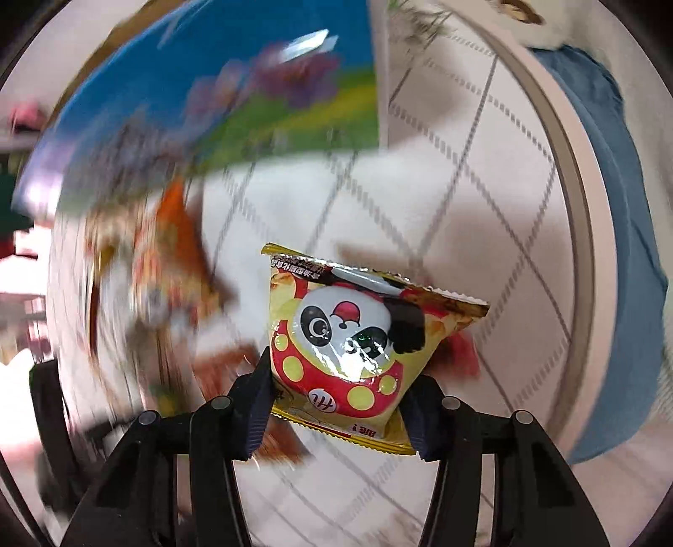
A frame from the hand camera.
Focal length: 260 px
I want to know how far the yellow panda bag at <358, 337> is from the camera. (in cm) 8 centimetres
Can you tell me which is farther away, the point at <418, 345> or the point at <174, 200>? the point at <174, 200>
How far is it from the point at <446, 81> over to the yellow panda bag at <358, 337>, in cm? 18 centimetres
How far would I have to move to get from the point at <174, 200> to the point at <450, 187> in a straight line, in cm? 17 centimetres
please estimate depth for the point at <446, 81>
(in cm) 12 centimetres
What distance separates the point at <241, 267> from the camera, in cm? 15 centimetres
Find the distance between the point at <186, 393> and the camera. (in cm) 17 centimetres
